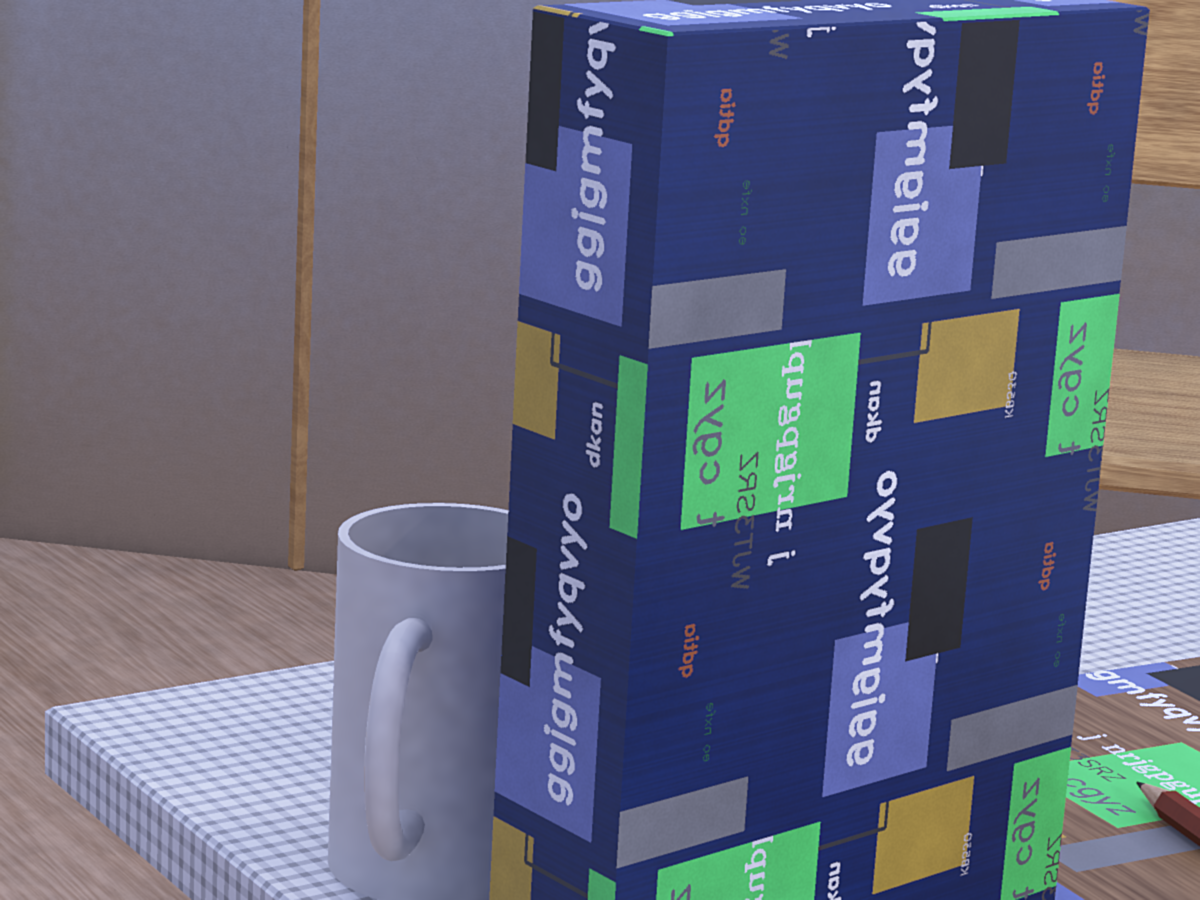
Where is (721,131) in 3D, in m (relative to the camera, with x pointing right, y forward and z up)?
(0.031, 0.721, 0.080)

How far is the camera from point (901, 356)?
78.5 cm

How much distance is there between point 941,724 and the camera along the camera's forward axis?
2.738 feet

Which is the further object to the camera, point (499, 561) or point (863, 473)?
point (499, 561)

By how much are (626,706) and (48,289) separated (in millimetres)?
2760

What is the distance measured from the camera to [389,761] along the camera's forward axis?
821 millimetres

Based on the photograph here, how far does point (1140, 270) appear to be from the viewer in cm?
318.2

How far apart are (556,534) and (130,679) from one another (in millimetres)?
2364

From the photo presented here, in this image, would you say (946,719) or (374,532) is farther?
(374,532)

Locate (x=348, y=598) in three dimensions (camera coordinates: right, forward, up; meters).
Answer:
(-0.076, 0.861, -0.045)

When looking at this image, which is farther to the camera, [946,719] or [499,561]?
[499,561]

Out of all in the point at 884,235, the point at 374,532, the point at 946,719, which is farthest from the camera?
the point at 374,532

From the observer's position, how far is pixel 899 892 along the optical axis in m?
0.841

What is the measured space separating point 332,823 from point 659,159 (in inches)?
10.89

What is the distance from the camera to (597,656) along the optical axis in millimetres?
756

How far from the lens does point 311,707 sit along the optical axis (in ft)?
3.370

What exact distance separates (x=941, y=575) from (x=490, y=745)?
147 millimetres

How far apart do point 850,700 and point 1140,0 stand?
1.996m

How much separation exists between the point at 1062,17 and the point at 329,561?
8.853 feet

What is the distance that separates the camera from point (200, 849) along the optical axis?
0.916 metres

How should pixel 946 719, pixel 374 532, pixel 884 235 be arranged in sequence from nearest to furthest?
pixel 884 235
pixel 946 719
pixel 374 532

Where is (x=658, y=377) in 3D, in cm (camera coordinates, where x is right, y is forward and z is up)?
(1.5, 72.8, 1.8)

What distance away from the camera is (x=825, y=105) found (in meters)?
0.742
